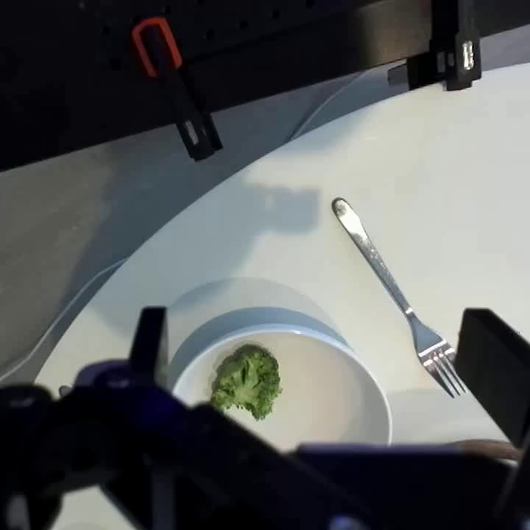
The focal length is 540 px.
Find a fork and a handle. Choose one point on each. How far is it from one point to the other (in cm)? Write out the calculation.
Fork: at (433, 348), depth ≈ 46.2 cm
Handle: at (341, 207), depth ≈ 43.7 cm
Difference in the image plane ≈ 14.5 cm
Depth difference = 46.2 − 43.7 = 2.5 cm
Distance = √(difference in the image plane² + depth difference²) = √(14.5² + 2.5²) = 14.7 cm
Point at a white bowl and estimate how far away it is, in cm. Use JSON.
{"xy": [332, 407], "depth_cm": 47.6}
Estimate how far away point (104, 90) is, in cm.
44.7
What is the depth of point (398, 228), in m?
0.440
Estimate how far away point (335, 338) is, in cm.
43.5
